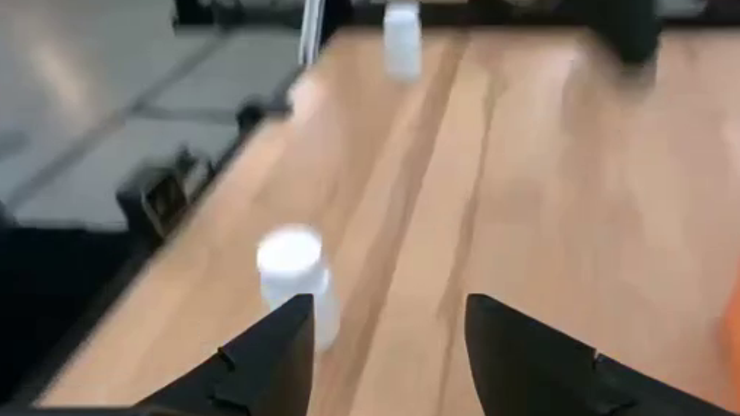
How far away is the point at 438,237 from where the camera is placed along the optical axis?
34.6 cm

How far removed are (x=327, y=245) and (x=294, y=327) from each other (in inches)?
10.41

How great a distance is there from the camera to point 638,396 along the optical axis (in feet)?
0.201

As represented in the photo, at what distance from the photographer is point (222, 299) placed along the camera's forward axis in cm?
31.6

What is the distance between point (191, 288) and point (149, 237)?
61 mm

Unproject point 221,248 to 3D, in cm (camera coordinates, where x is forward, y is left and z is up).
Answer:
(35.5, 11.5, -3.1)

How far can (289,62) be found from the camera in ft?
2.009

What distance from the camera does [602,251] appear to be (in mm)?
323

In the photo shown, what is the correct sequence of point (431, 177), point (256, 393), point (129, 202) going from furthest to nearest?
point (431, 177) > point (129, 202) > point (256, 393)

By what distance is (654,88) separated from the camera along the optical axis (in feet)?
1.564

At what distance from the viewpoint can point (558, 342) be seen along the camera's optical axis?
0.079m

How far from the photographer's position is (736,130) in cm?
41.3

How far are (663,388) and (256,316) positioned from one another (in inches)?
10.63

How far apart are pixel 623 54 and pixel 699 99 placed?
409 mm

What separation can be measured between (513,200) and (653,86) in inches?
9.01

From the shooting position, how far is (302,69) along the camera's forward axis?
586 mm

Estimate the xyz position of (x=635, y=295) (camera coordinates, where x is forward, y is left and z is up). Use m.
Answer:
(0.293, -0.162, -0.054)

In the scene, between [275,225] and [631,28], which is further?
[275,225]

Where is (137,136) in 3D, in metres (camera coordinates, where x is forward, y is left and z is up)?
(1.974, 0.998, 0.307)

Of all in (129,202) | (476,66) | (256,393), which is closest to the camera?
(256,393)

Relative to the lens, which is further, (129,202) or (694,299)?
(129,202)

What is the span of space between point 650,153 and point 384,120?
0.232m

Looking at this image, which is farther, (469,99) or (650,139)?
(469,99)
